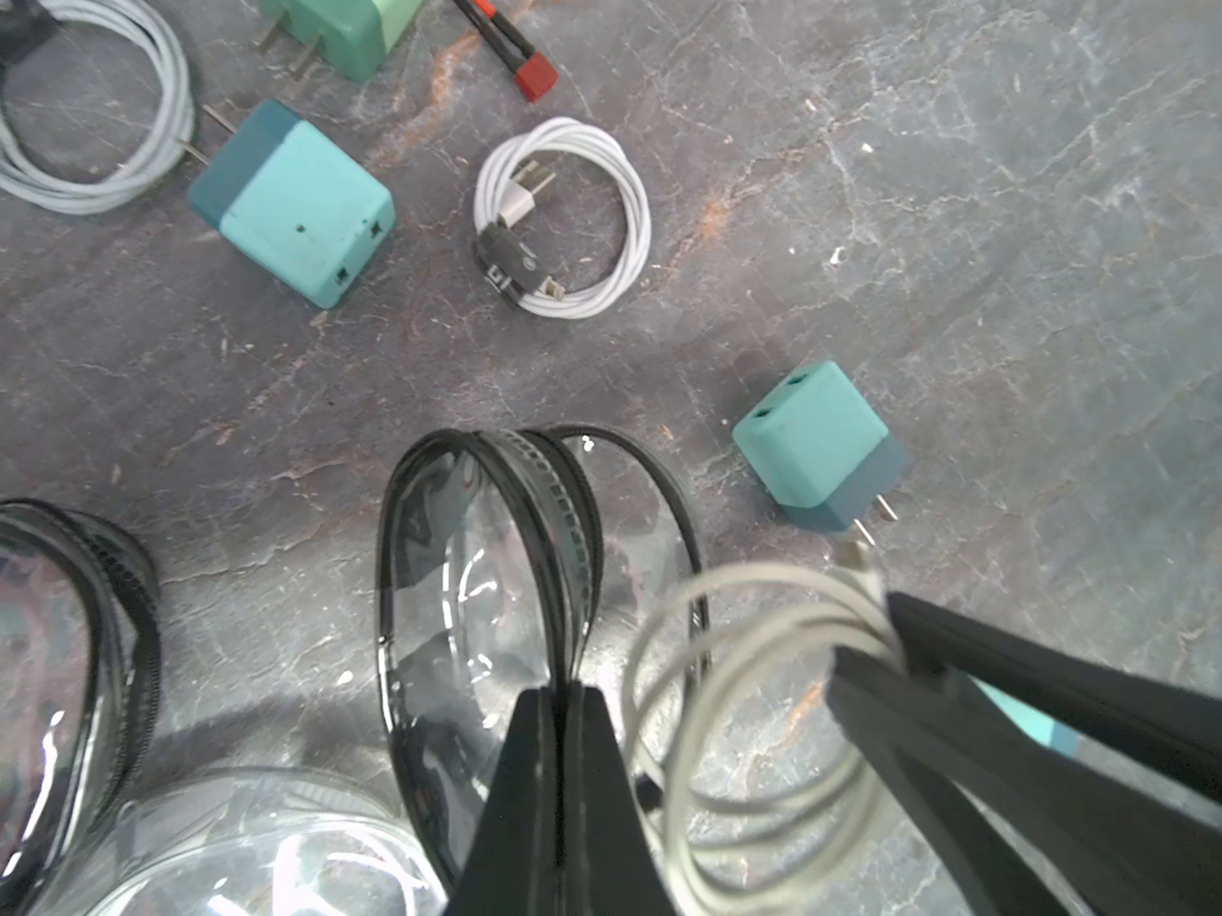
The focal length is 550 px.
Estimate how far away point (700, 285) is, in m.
0.21
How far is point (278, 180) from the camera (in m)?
0.16
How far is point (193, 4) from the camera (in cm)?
18.6
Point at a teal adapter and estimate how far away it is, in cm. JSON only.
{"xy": [289, 198], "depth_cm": 16.4}
